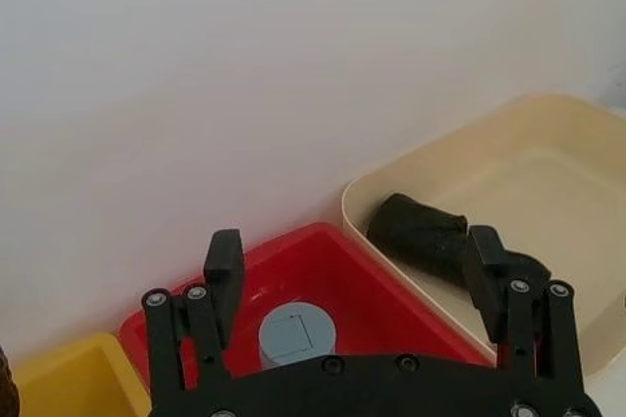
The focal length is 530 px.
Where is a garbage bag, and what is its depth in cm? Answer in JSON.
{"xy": [436, 243], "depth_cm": 47.0}
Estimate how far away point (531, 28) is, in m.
0.546
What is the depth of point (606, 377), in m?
0.422
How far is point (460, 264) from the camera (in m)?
0.459
